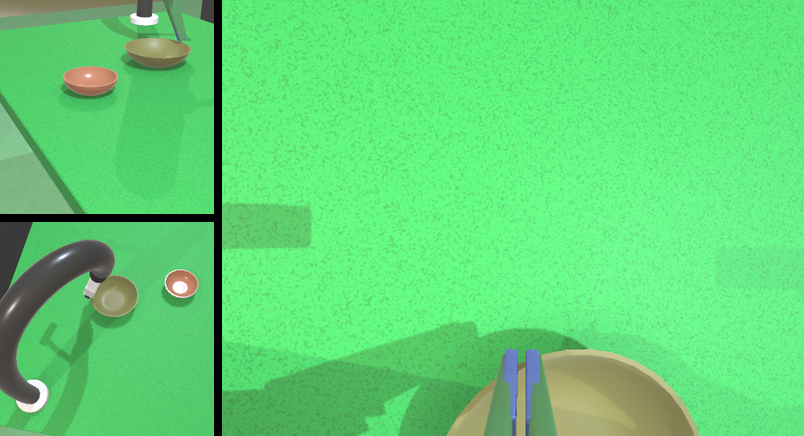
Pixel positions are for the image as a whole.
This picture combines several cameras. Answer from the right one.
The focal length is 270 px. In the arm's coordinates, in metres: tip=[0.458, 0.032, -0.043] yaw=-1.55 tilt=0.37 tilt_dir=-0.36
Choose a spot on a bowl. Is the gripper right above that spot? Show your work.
Bowl: at (593, 424)
Spot straight below the gripper: (512, 337)
Error right in the image ≈ 0.054 m
Error up in the image ≈ -0.056 m
Image right, in the arm's axes = (cos(yaw), sin(yaw)) = (cos(-1.55), sin(-1.55)) = (0.021, -1.000)
Image up, in the arm's axes = (-sin(yaw), cos(yaw)) = (1.000, 0.021)
Move = error right × image right + error up × image up = 0.054 × (0.021, -1.000) + (-0.056) × (1.000, 0.021) = (-0.055, -0.055) m
New position = tip + move = (0.458, 0.032) + (-0.055, -0.055) = (0.403, -0.023) m
Distance to move = √((-0.055)² + (-0.055)²) = 0.078 m
Lined up (within 0.02 m)? 0.078 ≥ 0.02, so no
